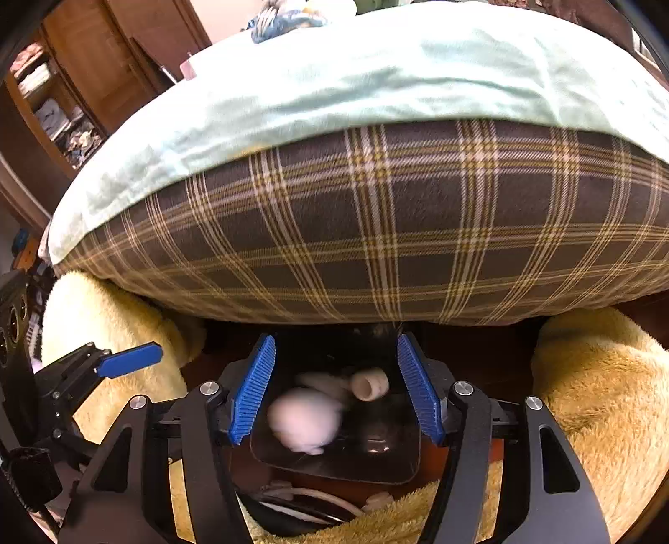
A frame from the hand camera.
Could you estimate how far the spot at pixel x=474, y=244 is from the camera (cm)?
It's about 9.7 centimeters away.
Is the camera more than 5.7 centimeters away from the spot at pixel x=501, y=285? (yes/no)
Yes.
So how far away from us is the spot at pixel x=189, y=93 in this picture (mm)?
The camera is 96 millimeters from the spot at pixel x=189, y=93.
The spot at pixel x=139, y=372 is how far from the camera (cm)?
Close to 22.9 centimeters.
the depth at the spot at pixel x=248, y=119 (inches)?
Approximately 3.2 inches.
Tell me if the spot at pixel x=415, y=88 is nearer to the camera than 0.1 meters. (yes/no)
Yes.
